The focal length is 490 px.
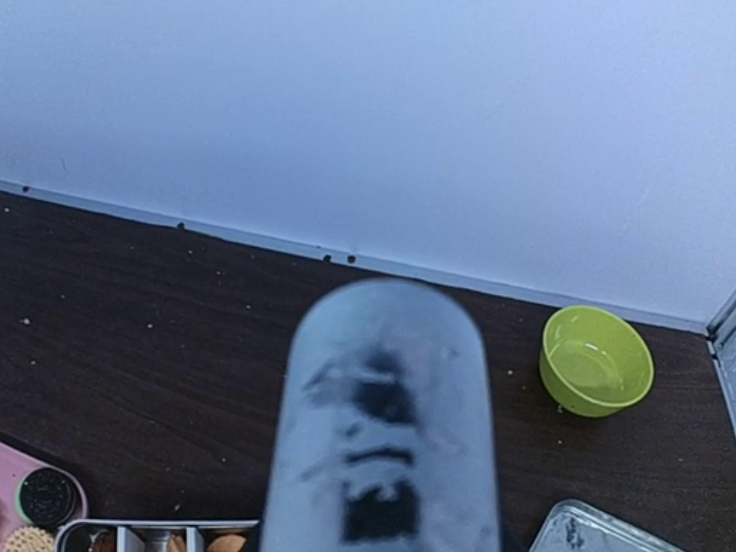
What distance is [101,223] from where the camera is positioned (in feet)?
1.692

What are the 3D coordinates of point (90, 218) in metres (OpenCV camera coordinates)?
(-0.337, -0.066, 0.520)

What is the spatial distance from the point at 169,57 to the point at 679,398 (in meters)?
0.630

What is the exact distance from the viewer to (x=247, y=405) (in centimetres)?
38.3

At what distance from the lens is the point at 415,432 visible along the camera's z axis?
0.251 ft

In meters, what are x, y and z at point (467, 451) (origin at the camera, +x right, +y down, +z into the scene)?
(0.017, 0.030, 0.078)

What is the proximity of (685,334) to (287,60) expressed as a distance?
54.0cm

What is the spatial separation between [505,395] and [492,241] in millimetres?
167

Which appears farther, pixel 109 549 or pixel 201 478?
pixel 201 478

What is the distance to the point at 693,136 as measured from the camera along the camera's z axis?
375 millimetres

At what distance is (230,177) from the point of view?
1.644ft

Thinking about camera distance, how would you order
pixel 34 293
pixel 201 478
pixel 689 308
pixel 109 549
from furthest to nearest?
pixel 689 308 > pixel 34 293 > pixel 201 478 > pixel 109 549

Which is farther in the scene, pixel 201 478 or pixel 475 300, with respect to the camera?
pixel 475 300

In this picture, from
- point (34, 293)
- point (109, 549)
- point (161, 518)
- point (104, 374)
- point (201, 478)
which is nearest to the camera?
point (109, 549)

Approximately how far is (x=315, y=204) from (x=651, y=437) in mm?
417

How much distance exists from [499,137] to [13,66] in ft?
1.854

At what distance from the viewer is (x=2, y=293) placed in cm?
41.9

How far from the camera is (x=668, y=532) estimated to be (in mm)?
324

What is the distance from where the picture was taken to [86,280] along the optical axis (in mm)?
452

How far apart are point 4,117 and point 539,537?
2.309 feet

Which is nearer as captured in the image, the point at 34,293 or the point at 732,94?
the point at 732,94

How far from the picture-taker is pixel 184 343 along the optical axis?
41.8 cm

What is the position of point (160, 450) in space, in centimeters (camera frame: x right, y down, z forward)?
(-16.3, 13.9, 34.2)
